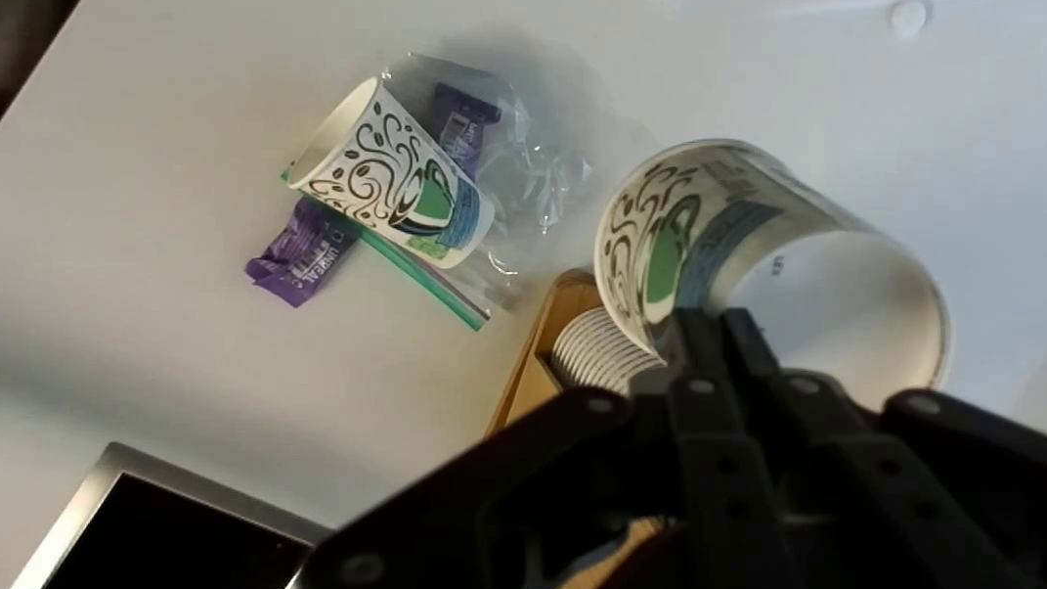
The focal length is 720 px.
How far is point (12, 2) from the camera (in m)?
1.085
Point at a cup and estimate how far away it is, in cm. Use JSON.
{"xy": [375, 169], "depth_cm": 43.2}
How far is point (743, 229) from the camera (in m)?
0.173
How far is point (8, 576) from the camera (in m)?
0.511
